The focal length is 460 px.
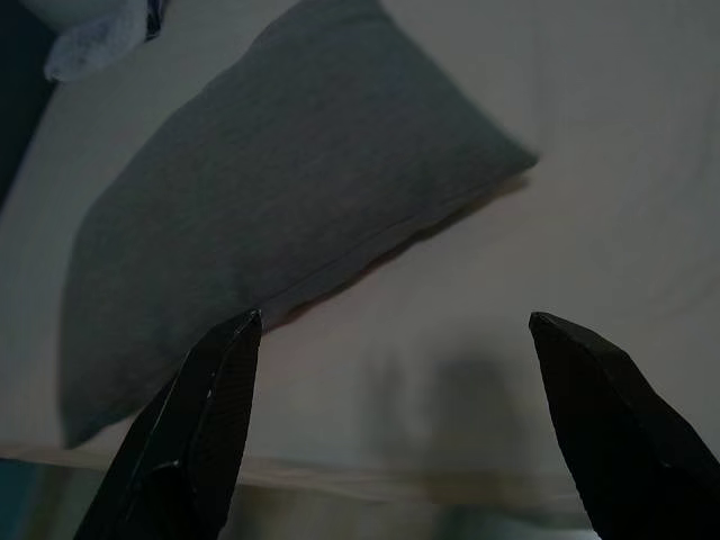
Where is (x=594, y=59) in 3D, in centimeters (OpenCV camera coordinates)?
(19.6, -17.3, 38.2)

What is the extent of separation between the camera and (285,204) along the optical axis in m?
0.314

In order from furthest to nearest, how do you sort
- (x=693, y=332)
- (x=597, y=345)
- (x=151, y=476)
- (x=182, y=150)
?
(x=182, y=150), (x=693, y=332), (x=597, y=345), (x=151, y=476)

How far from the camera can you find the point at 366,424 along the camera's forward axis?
0.321 m

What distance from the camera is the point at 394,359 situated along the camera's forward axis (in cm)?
32.7

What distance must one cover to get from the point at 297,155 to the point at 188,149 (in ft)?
0.388

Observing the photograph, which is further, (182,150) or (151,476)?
(182,150)

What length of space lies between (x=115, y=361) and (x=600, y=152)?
393 mm

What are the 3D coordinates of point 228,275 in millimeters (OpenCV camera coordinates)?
(-94, 8, 320)

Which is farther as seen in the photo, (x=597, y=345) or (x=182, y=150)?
(x=182, y=150)

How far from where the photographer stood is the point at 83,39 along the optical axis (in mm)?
940

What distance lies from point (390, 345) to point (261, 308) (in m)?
0.099

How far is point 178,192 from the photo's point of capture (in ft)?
1.203

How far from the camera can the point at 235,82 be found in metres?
0.392

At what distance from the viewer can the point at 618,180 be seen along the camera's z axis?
31.9 cm

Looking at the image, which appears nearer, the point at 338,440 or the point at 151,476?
the point at 151,476

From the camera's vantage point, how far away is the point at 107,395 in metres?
0.348

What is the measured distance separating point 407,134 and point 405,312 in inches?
4.97

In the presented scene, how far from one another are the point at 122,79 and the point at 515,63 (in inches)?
30.42

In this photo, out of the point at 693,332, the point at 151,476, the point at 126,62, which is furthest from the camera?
the point at 126,62

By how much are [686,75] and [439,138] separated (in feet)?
0.672

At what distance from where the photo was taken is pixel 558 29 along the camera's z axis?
1.363 feet

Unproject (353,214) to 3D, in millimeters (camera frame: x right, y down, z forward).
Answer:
(-6, -34, 313)
